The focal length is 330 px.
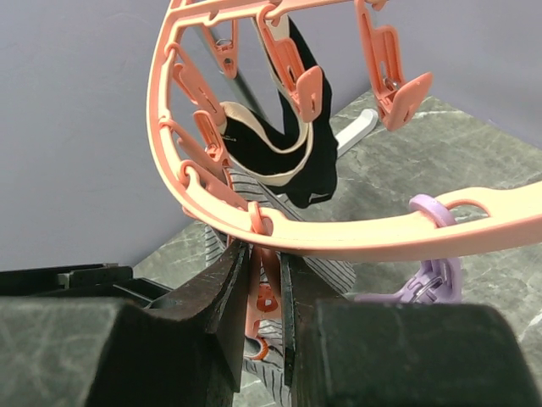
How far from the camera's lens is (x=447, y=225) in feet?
0.305

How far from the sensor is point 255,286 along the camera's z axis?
0.138 m

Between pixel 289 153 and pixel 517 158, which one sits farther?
pixel 517 158

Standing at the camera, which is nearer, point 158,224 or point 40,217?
point 40,217

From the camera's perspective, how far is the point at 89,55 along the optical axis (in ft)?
1.454

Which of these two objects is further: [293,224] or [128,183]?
[128,183]

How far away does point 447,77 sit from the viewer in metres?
0.548

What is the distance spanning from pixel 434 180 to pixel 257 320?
44.1cm

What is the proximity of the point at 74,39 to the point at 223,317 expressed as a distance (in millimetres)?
493

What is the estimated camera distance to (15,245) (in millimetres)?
554

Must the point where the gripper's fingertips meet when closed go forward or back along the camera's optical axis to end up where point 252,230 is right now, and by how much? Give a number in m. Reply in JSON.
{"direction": "back", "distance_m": 0.028}

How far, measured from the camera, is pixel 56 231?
0.572 m

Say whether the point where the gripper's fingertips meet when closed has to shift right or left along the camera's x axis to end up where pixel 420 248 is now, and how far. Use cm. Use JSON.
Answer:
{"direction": "right", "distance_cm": 4.8}

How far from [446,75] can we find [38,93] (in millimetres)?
612

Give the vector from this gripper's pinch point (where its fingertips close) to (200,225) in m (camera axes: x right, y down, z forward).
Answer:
(-0.147, 0.029, 0.506)

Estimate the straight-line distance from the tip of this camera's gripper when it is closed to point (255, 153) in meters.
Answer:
0.127

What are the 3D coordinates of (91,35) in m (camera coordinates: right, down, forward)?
(-0.243, -0.218, 0.432)

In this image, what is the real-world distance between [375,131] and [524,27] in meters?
0.255

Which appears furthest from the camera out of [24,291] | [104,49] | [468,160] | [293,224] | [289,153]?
[468,160]

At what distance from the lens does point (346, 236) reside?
0.104 meters

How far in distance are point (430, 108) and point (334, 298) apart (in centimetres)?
59.3

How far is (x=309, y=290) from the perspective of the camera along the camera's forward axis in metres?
0.085

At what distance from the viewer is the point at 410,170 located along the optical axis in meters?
0.529

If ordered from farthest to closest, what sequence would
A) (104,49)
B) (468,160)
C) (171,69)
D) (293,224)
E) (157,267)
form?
(157,267) → (468,160) → (104,49) → (171,69) → (293,224)

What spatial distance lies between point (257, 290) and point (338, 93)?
594 millimetres

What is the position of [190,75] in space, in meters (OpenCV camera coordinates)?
(-0.061, -0.088, 0.234)

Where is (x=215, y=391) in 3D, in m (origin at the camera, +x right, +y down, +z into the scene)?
(-0.014, 0.042, 0.074)
